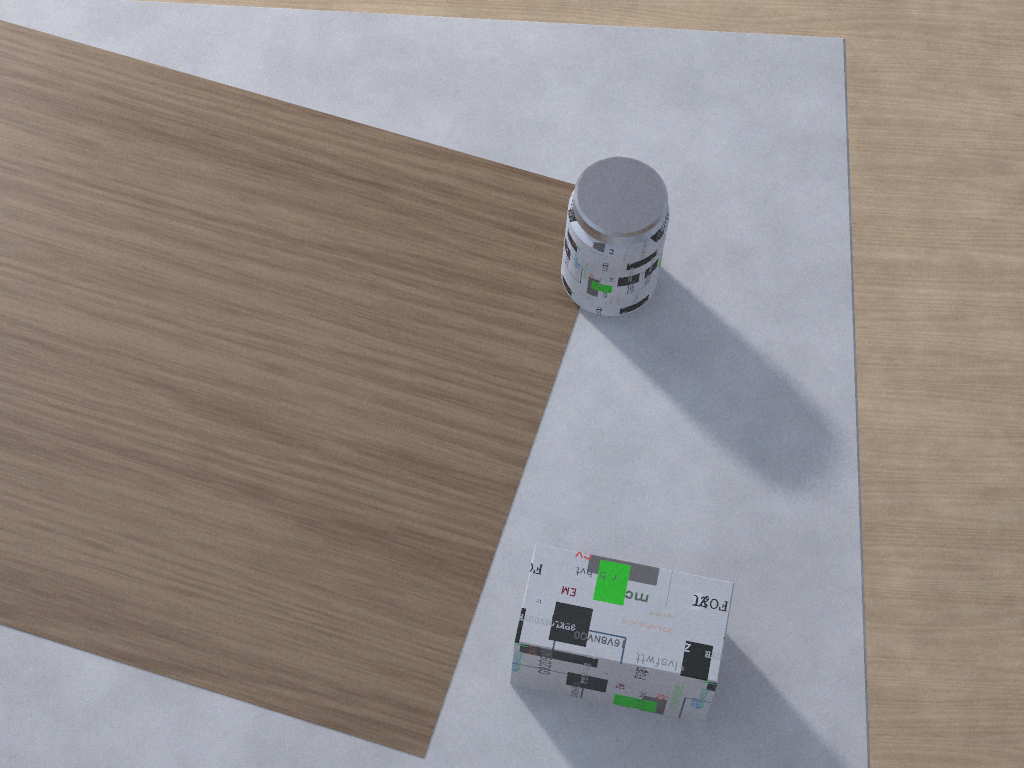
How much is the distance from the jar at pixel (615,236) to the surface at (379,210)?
0.2 m
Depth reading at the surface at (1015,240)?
2.4 m
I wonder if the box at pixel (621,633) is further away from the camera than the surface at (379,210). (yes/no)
no
